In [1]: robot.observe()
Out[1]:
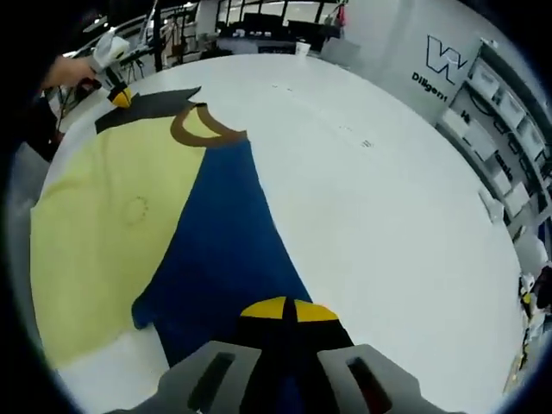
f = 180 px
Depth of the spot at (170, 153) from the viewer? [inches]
7 inches
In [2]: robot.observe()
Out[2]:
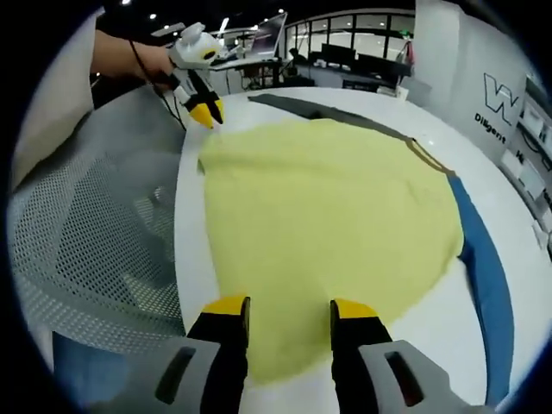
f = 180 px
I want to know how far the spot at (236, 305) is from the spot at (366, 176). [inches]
8 inches
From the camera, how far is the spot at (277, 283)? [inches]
5 inches
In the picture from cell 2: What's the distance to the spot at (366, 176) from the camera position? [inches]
9 inches
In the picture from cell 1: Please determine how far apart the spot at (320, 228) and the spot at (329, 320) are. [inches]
4 inches
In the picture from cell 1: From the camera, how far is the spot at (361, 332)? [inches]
5 inches
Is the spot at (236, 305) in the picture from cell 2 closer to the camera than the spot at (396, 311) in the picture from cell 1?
Yes
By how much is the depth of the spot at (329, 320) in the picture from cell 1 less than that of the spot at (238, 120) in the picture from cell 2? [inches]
11 inches
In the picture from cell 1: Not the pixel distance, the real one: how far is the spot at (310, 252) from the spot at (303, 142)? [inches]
6 inches
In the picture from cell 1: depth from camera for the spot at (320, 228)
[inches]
6 inches
